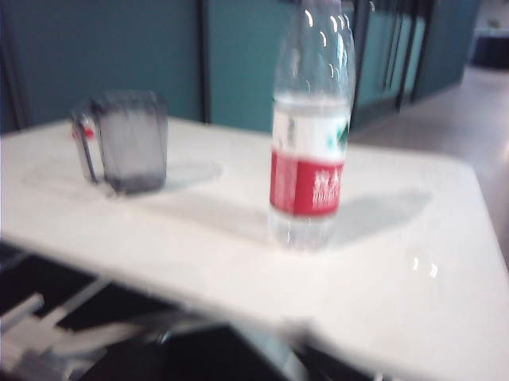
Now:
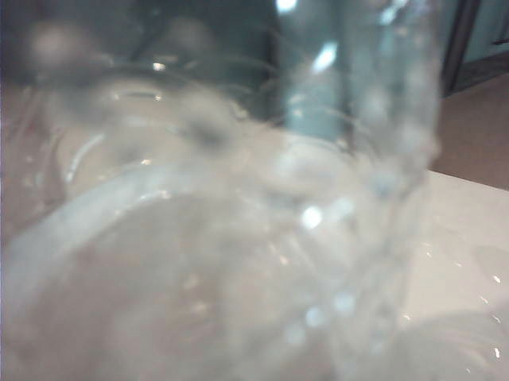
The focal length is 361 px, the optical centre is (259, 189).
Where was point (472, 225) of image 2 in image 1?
[347, 159]
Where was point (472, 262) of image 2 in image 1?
[346, 169]
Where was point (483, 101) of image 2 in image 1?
[378, 136]
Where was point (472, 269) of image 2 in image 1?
[346, 171]
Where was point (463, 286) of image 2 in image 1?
[342, 175]
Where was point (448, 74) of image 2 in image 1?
hidden
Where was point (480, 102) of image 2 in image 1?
[375, 138]
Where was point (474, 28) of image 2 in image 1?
[362, 79]
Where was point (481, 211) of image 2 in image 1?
[352, 155]
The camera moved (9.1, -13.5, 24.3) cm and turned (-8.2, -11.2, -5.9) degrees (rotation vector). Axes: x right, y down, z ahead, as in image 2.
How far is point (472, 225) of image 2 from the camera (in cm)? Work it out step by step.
In image 1: (347, 159)
Lens distortion: small
With the camera's turn undone = (347, 159) rotated by (8.2, 11.2, 5.9) degrees = (435, 116)
Parallax in y = 116 − 225 = -109 px
Pixels from centre = 116 − 189 = -73 px
Depth = (focal length × move down − pixels from centre × move ahead) ÷ parallax = (361 × (-13.5) − (-73) × 24.3) ÷ (-109) = (-4873.5 − (-1773.9)) ÷ (-109) = -3099.6 ÷ (-109) = 28.4 cm
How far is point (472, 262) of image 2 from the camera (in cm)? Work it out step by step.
In image 1: (346, 169)
Lens distortion: small
With the camera's turn undone = (346, 169) rotated by (8.2, 11.2, 5.9) degrees = (432, 127)
Parallax in y = 127 − 262 = -135 px
Pixels from centre = 127 − 189 = -62 px
Depth = (focal length × move down − pixels from centre × move ahead) ÷ parallax = (361 × (-13.5) − (-62) × 24.3) ÷ (-135) = (-4873.5 − (-1506.6)) ÷ (-135) = -3366.9 ÷ (-135) = 24.9 cm
